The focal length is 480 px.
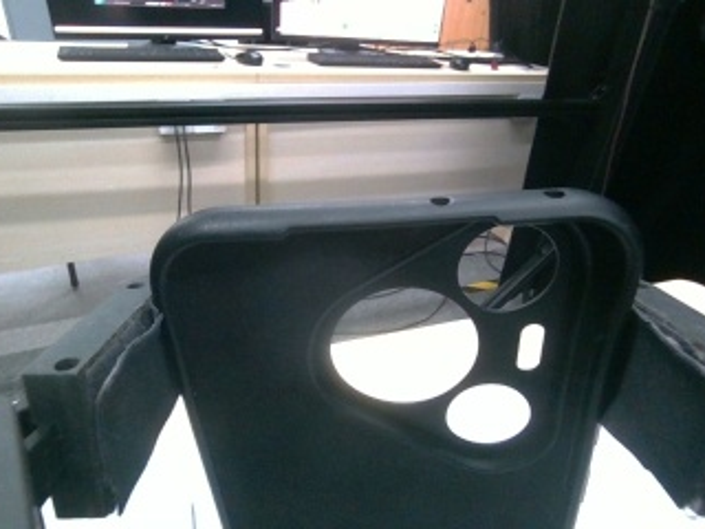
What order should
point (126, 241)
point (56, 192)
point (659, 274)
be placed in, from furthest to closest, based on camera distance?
point (659, 274) > point (126, 241) > point (56, 192)

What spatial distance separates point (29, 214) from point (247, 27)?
85.6 centimetres

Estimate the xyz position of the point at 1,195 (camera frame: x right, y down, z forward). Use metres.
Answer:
(-0.858, -0.170, 1.124)

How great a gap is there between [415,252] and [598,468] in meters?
0.346

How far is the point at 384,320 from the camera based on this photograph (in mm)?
1716

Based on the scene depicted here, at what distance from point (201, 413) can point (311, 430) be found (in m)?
0.021

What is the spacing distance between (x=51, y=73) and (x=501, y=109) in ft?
3.482

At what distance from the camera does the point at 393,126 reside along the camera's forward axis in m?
1.560

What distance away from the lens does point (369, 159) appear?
5.192ft

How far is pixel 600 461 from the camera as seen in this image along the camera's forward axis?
1.151 feet

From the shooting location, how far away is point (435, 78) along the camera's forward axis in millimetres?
1481

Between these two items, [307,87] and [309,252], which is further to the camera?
[307,87]

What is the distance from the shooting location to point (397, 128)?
157.4cm

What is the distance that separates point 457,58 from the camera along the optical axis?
1821mm

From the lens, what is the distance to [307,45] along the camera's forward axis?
5.387 ft

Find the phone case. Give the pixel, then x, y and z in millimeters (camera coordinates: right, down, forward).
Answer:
(263, 397), at (-16, 24, 87)

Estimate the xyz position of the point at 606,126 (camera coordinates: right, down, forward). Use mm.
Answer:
(701, -380, 1340)

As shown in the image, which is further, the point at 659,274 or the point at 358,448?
the point at 659,274
